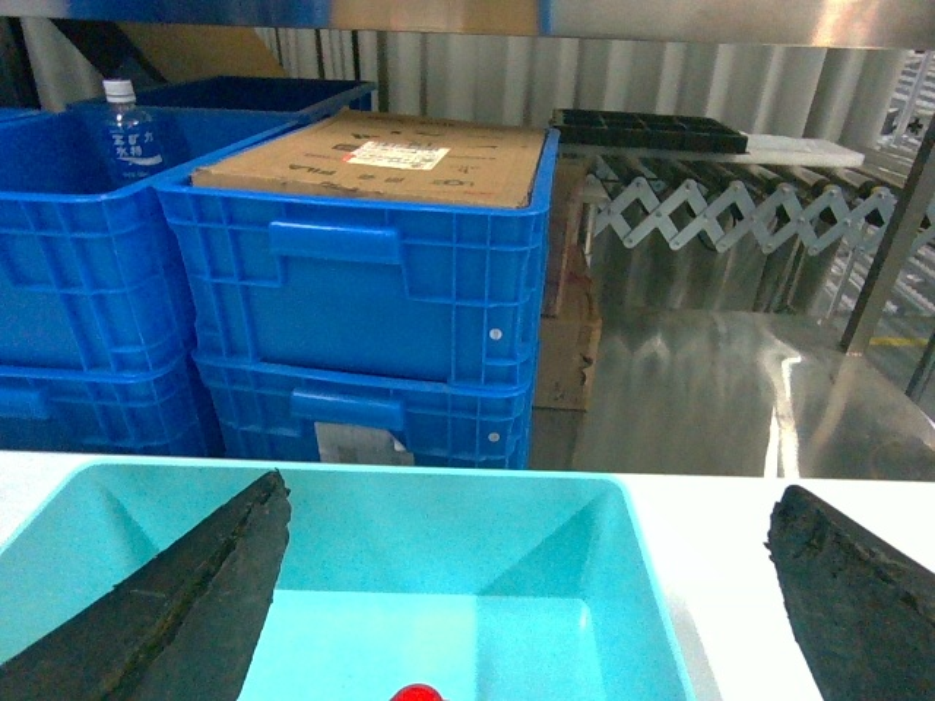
Image-frame vertical shift to point the jaws at the box located at (643, 586): Down
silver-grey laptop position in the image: Silver-grey laptop not found
